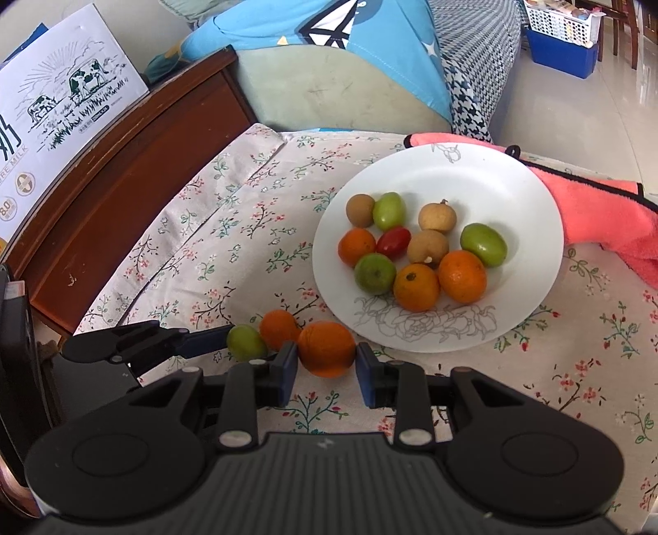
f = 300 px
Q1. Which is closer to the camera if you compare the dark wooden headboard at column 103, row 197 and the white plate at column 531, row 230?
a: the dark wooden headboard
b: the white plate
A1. b

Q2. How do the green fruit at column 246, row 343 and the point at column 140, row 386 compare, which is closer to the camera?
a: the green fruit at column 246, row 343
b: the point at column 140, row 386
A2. b

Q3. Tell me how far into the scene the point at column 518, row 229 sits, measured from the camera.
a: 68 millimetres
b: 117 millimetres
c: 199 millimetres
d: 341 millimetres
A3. c

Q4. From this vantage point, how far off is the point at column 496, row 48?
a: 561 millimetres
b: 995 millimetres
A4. a

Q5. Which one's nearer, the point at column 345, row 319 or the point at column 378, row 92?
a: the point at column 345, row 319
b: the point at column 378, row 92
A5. a

